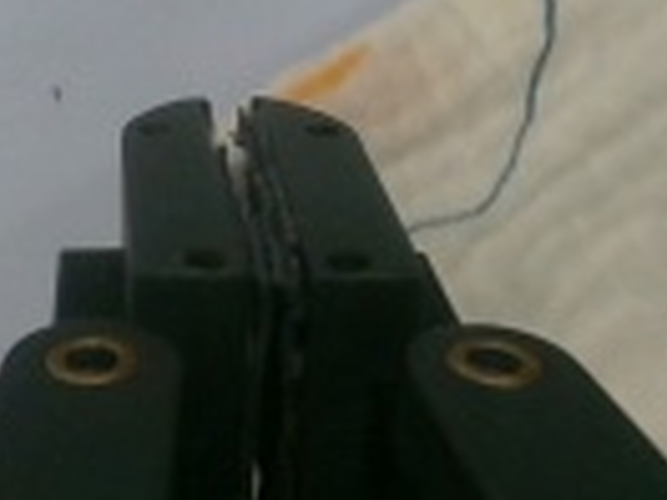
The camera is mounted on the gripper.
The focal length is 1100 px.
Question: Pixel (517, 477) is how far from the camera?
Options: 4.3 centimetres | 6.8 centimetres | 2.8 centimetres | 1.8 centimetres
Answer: 6.8 centimetres

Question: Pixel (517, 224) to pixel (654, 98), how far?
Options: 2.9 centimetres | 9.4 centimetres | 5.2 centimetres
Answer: 2.9 centimetres

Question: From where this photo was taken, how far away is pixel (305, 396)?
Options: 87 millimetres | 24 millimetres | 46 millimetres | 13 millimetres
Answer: 87 millimetres

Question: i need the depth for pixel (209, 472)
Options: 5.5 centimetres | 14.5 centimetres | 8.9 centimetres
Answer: 8.9 centimetres

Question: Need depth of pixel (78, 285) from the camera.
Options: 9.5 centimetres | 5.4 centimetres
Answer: 9.5 centimetres

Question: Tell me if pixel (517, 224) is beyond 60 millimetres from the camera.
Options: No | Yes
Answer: Yes

